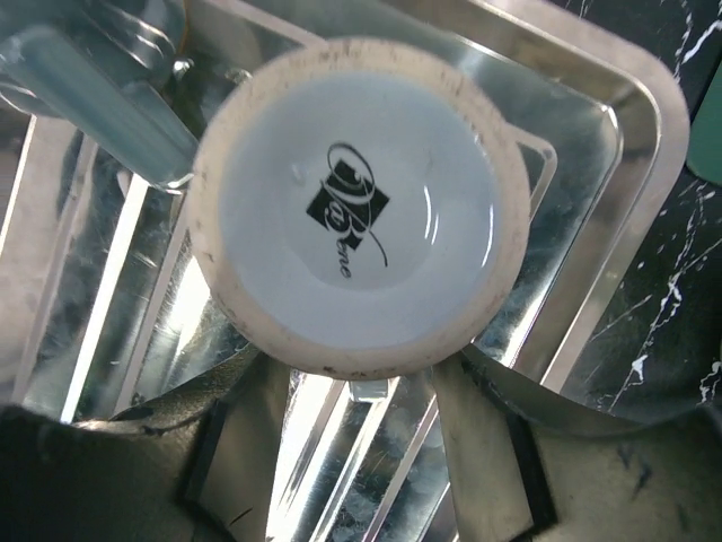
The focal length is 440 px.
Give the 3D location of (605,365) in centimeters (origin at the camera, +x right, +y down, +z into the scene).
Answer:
(10.7, 4.0, 19.5)

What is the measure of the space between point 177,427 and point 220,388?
0.024m

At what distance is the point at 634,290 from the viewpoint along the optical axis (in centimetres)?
18.9

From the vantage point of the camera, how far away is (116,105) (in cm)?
10.7

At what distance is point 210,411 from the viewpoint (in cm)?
7.7

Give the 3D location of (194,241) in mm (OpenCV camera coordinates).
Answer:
(-33, -7, 86)

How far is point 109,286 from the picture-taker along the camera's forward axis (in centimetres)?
18.5

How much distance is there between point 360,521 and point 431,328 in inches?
6.27

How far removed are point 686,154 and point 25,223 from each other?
0.887ft

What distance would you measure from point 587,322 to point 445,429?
0.094 metres

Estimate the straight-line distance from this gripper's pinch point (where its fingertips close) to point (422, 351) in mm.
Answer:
60

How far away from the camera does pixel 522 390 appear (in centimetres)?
8.8

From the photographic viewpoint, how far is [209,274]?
3.43 inches

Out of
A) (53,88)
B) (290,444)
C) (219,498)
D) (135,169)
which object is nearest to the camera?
(219,498)

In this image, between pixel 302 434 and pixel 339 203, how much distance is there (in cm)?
13.9

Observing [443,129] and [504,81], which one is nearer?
[443,129]

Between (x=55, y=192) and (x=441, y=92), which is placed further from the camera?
(x=55, y=192)

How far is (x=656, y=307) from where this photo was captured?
0.623ft

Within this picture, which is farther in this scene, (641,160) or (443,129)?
(641,160)

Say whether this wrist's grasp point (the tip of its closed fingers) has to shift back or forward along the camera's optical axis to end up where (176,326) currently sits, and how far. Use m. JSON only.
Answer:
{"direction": "forward", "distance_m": 0.040}

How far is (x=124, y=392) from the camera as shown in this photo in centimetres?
19.5

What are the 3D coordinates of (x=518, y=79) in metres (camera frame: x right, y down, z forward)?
(0.059, -0.076, 0.170)

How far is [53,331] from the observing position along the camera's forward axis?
0.618 feet

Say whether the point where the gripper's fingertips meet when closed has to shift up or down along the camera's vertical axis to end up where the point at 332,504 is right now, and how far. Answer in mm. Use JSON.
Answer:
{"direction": "down", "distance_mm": 88}

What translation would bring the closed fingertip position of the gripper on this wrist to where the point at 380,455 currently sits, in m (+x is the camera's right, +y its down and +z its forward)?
(0.009, 0.063, 0.053)

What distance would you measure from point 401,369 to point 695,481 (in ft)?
0.195

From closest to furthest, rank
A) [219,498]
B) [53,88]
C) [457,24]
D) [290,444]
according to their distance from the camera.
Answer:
[219,498] < [53,88] < [457,24] < [290,444]
